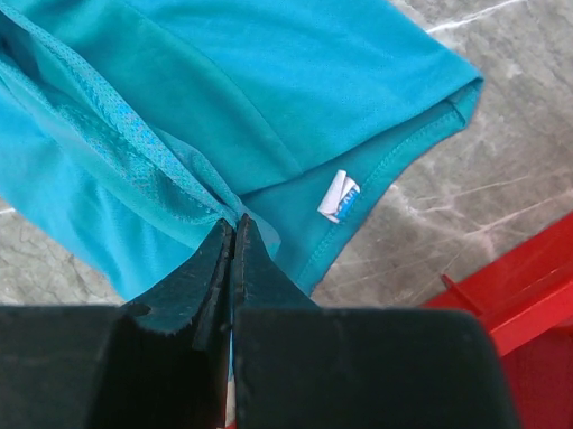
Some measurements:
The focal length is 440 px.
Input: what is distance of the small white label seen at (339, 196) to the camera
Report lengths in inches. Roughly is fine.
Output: 10 inches
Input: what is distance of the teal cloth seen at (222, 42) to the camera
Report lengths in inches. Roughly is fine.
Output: 9 inches
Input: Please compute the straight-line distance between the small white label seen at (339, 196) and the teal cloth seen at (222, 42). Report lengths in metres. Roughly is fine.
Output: 0.11 metres
